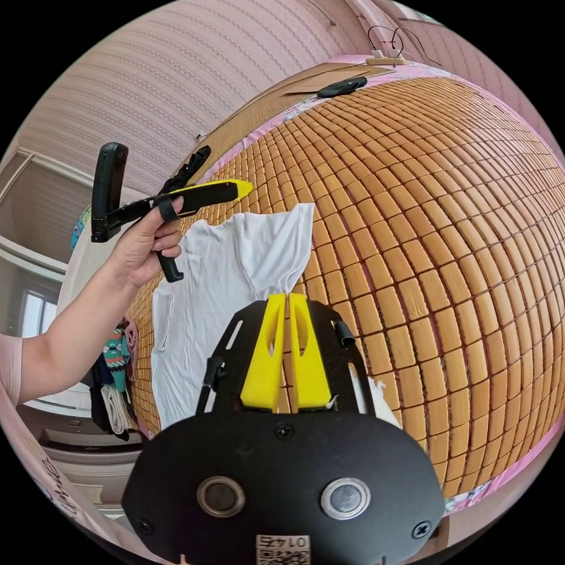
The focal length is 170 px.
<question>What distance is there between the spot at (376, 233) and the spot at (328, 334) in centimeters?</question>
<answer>It's about 14.5 cm.</answer>
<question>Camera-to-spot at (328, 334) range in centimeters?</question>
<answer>8.1 cm, roughly.</answer>
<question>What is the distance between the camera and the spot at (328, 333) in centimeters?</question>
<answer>Roughly 8.1 cm from the viewpoint.</answer>
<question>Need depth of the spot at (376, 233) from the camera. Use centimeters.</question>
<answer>Somewhere near 17.2 cm.</answer>
